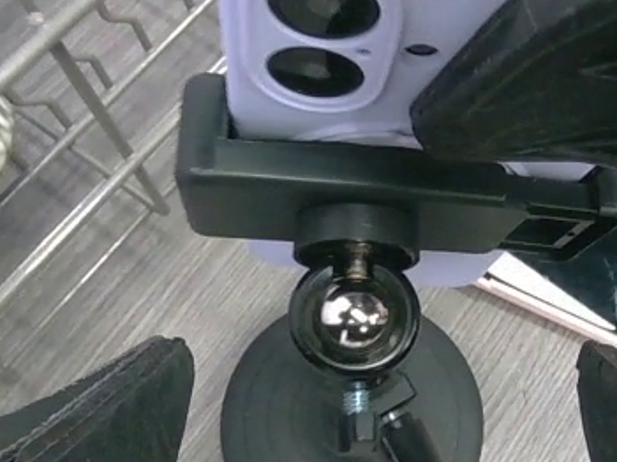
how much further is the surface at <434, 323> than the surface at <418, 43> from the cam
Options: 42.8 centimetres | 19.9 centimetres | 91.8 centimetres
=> 19.9 centimetres
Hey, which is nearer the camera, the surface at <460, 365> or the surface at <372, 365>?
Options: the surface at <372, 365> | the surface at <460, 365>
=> the surface at <372, 365>
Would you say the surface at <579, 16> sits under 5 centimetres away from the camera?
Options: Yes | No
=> No
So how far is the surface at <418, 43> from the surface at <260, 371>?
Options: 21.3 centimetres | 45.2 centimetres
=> 21.3 centimetres
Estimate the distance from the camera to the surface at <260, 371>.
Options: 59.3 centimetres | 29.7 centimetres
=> 29.7 centimetres
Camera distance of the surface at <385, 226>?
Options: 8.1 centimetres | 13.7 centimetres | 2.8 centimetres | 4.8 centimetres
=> 13.7 centimetres
